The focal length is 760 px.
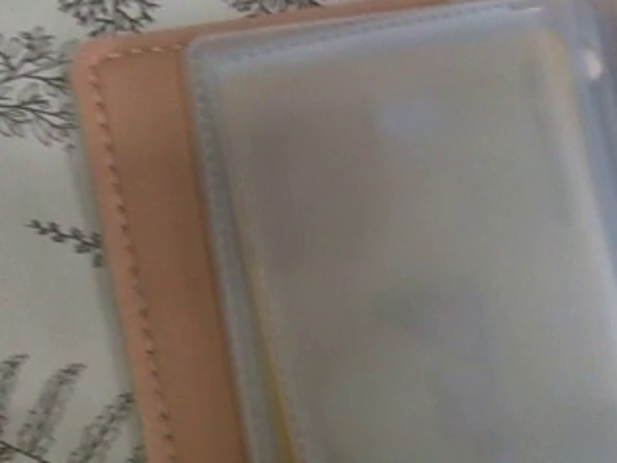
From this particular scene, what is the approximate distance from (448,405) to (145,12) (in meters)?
0.074

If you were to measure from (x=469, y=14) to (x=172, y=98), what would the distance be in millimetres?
48

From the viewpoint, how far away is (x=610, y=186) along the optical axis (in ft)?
0.378

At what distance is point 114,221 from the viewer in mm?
113

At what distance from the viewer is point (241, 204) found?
11.5 cm

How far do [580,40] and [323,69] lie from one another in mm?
42

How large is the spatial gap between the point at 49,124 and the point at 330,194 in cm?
4.3

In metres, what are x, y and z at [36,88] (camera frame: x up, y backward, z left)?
(0.021, -0.114, 0.040)

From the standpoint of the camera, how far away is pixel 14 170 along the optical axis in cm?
11.2

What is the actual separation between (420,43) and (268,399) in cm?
5.8

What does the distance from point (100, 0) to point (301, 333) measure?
0.059 m

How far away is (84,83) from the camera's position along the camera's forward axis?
0.374 ft

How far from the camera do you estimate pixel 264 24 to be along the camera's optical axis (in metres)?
0.119

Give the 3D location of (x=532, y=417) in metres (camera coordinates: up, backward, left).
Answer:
(-0.026, -0.109, -0.032)

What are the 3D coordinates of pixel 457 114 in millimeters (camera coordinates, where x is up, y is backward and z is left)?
(17, -111, -22)

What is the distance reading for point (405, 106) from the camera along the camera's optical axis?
113 millimetres

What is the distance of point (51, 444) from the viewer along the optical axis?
4.33 inches

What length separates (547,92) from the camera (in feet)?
0.372
